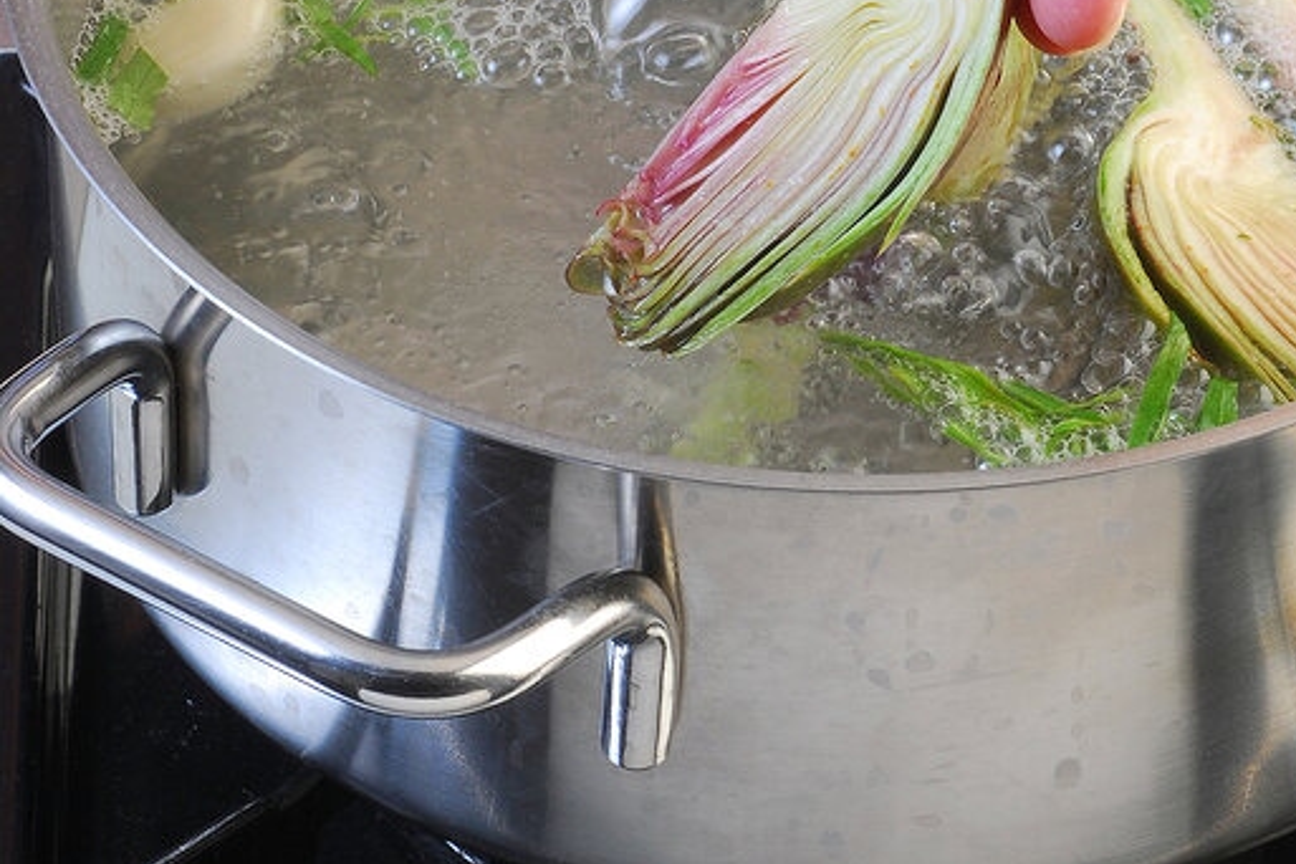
### Which has the larger distance to the camera, pixel 428,342 or pixel 973,554? Tell me briefly.
Pixel 428,342 lies farther out.

### What's the depth to the halved artichoke at 870,29 (metres)? Tell me briefly.
I'd say 0.608 metres.

### which one is more distant pixel 703,718 or pixel 428,127
Tell me briefly.
Pixel 428,127 is farther.

